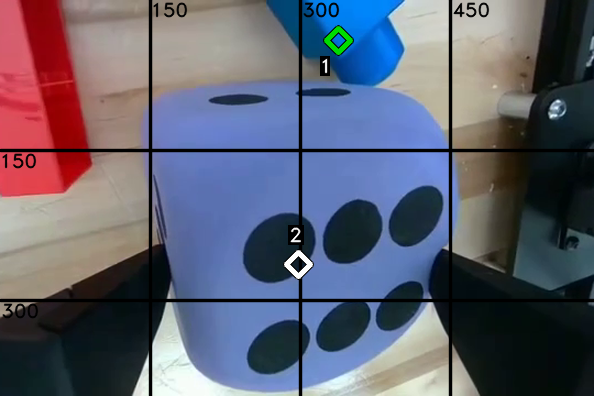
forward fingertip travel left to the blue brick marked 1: 4 cm
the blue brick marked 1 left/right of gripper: Right
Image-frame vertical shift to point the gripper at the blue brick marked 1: Up
